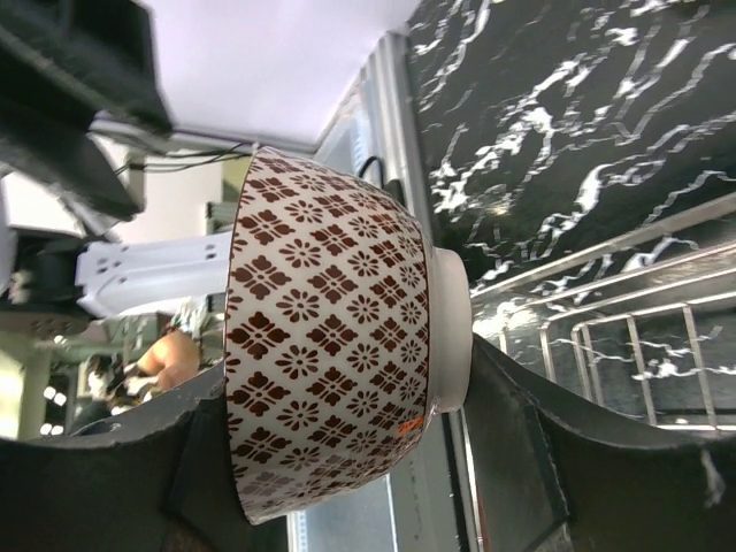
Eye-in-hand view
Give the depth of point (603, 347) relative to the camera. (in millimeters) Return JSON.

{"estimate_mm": 302}

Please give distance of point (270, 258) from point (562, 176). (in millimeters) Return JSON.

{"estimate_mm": 298}

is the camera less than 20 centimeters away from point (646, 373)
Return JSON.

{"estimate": false}

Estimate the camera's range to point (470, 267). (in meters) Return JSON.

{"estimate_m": 0.427}

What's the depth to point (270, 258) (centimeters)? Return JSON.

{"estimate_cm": 9.9}

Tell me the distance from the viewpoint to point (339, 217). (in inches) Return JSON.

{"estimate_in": 4.4}

